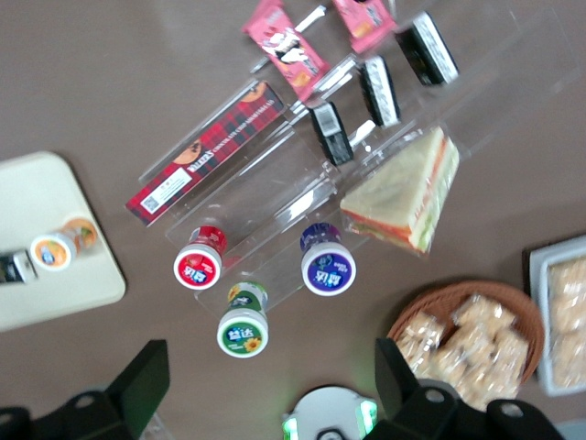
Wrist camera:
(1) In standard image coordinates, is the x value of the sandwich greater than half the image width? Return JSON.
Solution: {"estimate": "yes"}
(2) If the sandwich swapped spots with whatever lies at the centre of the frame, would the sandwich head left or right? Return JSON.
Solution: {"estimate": "left"}
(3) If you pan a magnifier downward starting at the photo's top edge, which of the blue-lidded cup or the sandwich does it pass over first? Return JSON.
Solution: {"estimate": "the sandwich"}
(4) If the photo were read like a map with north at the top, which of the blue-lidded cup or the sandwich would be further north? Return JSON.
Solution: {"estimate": "the sandwich"}
